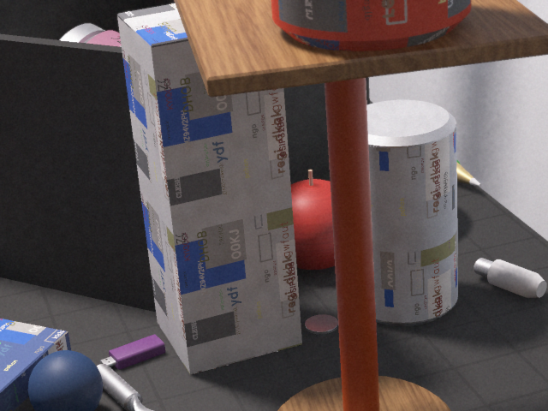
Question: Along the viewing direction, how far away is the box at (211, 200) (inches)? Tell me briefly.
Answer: The camera is separated from the box at (211, 200) by 26.2 inches.

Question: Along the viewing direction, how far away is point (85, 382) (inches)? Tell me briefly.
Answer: The camera is separated from point (85, 382) by 25.6 inches.

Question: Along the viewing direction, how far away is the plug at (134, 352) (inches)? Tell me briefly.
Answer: The camera is separated from the plug at (134, 352) by 28.2 inches.

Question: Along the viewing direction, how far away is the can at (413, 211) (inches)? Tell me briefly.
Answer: The camera is separated from the can at (413, 211) by 27.5 inches.

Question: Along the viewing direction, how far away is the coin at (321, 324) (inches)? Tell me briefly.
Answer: The camera is separated from the coin at (321, 324) by 29.1 inches.

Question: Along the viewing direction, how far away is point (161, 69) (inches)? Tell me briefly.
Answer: The camera is separated from point (161, 69) by 24.6 inches.

